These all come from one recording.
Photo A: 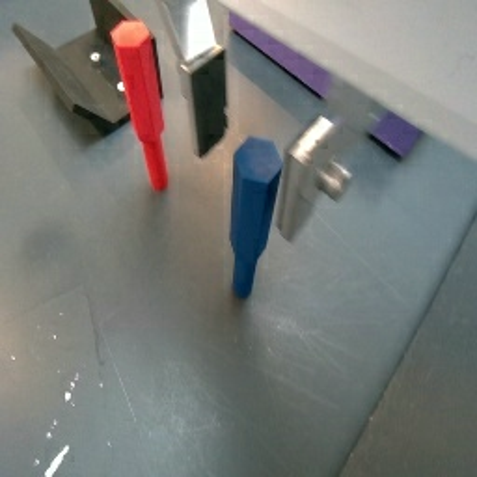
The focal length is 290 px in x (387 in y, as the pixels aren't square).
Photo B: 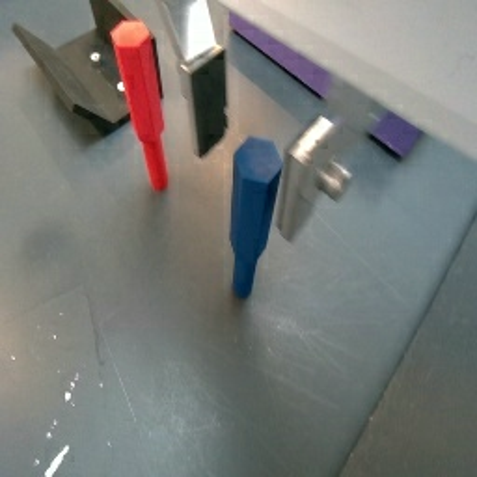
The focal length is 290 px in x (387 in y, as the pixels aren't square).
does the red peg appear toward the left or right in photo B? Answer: Left
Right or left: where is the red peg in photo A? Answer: Left
